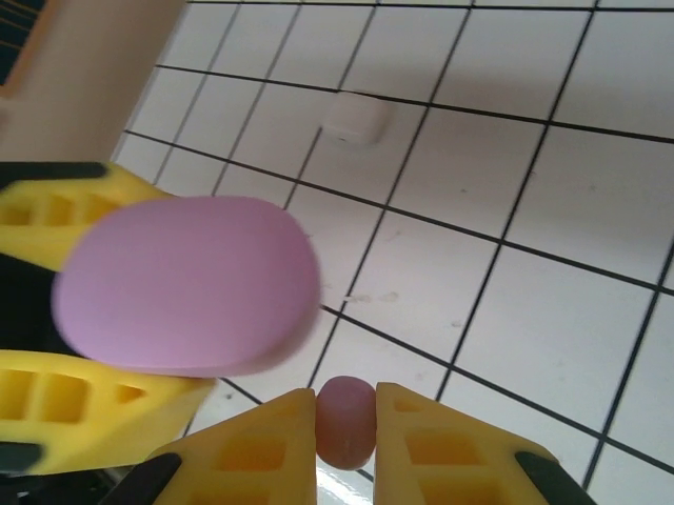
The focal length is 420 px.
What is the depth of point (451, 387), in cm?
29.9
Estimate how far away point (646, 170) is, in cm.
28.0
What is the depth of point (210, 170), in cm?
46.6
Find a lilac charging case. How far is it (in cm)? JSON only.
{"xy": [200, 286], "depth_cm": 9.2}
